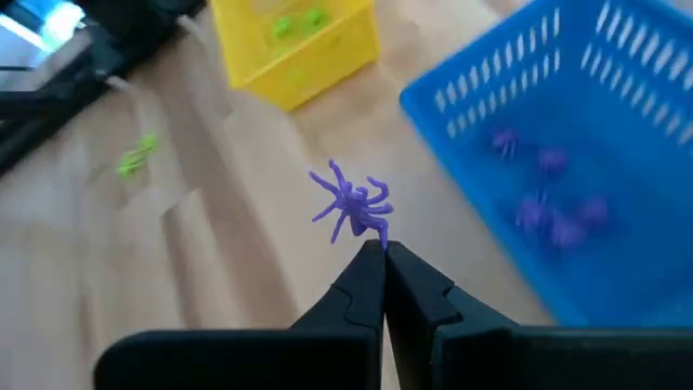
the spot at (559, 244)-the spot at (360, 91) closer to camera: the spot at (559, 244)
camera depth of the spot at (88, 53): 42.4 centimetres
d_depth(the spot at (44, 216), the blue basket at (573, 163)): 18.5 centimetres
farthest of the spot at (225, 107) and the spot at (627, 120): the spot at (225, 107)
